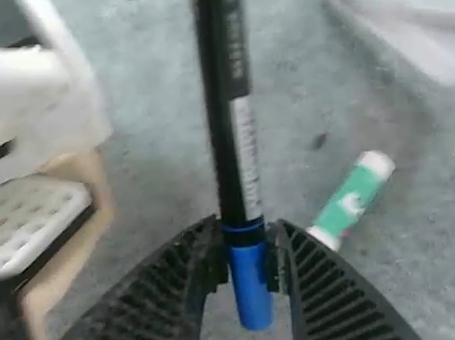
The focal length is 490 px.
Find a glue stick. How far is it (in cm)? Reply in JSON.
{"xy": [350, 200], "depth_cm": 28.7}
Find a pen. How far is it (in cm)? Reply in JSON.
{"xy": [223, 78], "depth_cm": 11.0}
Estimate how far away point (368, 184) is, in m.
0.295
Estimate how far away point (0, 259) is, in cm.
22.8
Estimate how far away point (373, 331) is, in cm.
9.2
